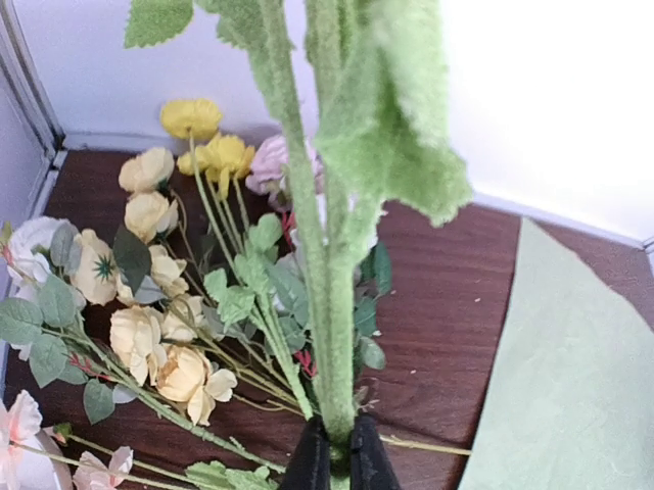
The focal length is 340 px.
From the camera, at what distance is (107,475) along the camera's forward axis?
0.174 metres

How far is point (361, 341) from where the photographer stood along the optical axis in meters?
0.280

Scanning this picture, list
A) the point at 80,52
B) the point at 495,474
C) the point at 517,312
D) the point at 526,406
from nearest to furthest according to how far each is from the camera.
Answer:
the point at 80,52, the point at 495,474, the point at 526,406, the point at 517,312

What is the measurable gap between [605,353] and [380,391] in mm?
399

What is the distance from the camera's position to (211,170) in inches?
12.50

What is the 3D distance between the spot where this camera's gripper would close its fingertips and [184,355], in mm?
185

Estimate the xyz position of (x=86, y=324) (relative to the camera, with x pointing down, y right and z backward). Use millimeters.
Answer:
(62, -226, -252)

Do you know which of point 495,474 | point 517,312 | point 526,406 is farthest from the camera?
point 517,312

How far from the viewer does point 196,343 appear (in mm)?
257

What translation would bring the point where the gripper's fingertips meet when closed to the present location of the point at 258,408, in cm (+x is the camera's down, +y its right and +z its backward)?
(7.9, -6.8, -17.8)

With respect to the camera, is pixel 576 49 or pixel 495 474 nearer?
pixel 576 49

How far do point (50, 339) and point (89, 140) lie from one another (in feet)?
0.800

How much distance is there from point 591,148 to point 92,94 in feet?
2.008

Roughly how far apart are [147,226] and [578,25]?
429 millimetres

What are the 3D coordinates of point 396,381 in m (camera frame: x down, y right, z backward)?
(0.122, 0.060, -0.315)

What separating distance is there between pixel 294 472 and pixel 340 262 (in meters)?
0.047

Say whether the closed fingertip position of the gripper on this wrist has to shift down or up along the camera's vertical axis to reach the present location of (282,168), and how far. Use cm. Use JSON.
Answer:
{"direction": "up", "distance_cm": 12.8}

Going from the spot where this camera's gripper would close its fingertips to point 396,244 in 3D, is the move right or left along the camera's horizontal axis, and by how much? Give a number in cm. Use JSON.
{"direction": "right", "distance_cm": 6.7}

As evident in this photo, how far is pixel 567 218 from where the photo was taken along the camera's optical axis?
507mm

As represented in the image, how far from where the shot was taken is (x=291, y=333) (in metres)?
0.275

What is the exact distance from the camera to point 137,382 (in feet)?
0.742

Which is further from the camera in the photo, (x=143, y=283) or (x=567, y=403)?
(x=567, y=403)

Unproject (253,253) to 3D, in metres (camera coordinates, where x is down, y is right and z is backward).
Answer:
(-0.001, -0.063, -0.262)

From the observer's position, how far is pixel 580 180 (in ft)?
1.396

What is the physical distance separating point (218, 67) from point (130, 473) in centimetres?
36.7

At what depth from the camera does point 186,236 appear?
0.309m

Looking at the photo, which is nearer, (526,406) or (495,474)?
(495,474)
